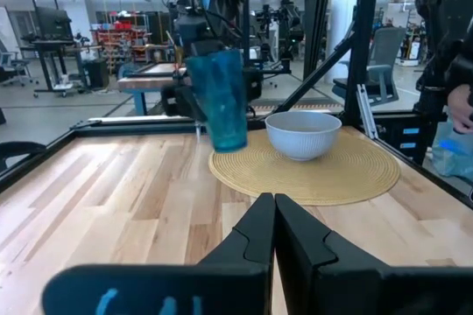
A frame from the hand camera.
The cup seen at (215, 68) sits 359 millimetres from the gripper's fingertips.
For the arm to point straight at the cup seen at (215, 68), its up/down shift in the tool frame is 39 millimetres up.
